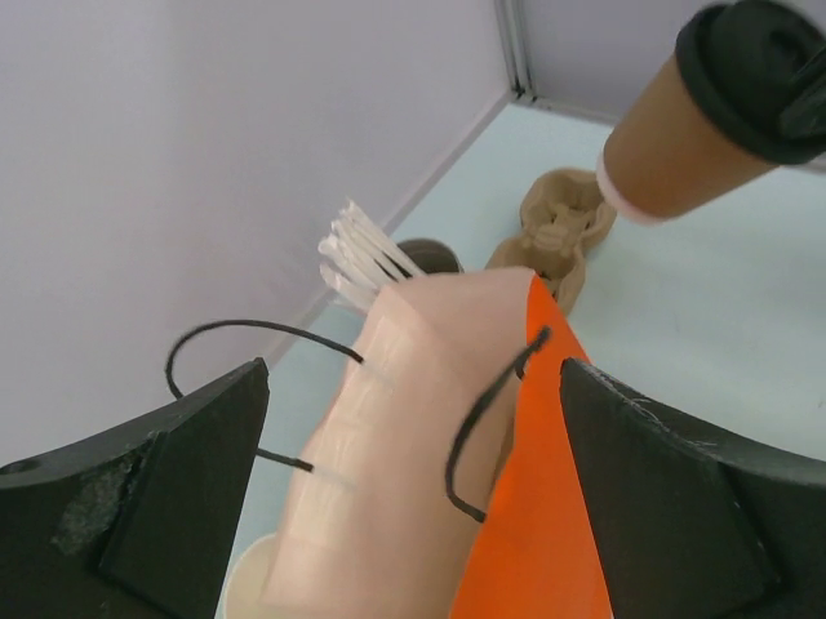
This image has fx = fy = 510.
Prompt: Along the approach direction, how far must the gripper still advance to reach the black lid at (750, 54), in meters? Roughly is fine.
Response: 0.15

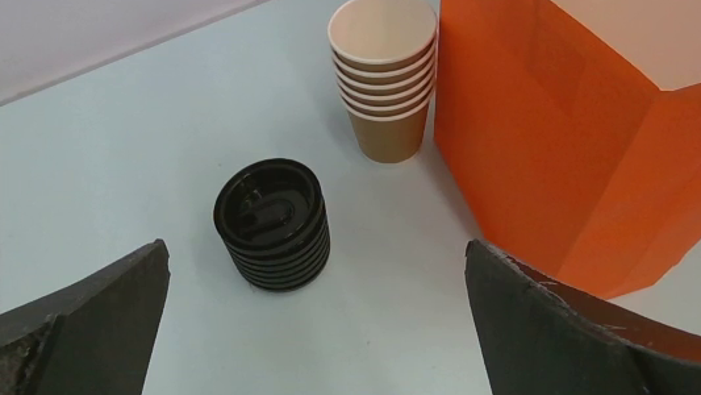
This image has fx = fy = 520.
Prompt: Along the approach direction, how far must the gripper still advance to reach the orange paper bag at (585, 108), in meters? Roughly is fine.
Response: 0.11

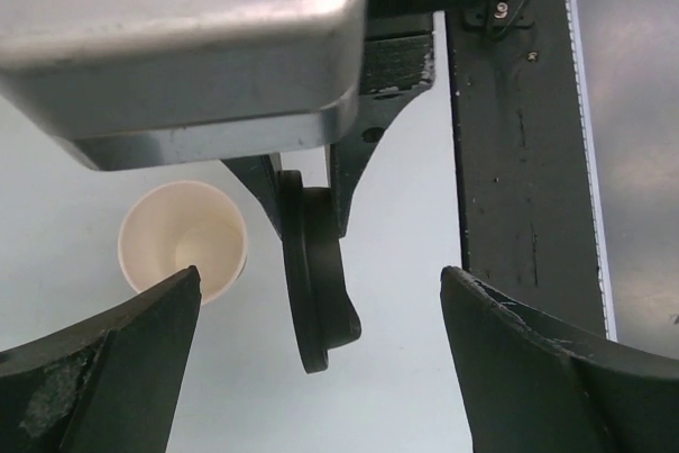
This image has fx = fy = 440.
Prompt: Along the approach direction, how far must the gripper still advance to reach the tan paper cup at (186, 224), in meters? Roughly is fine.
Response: 0.16

